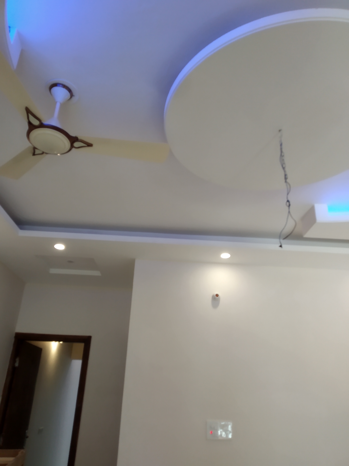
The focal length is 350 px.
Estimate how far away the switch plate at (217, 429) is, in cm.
312.7
